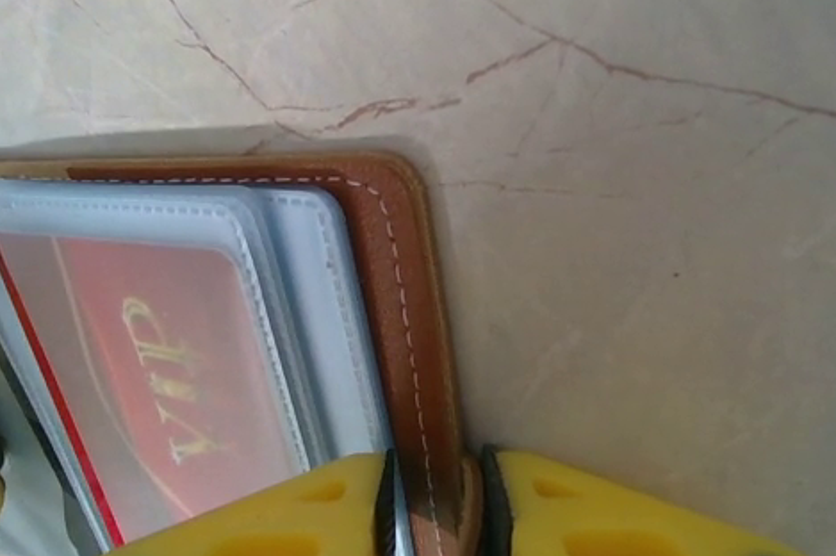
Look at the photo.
(1) Tell me the distance from the camera to the brown card holder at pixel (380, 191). Measure in centimetres.
Solution: Roughly 7.9 cm
(2) am I lined up on the brown card holder to within 3 cm
Solution: No
(3) my fingertips and the red card: how far apart, in centimetres?
Solution: Roughly 4.5 cm
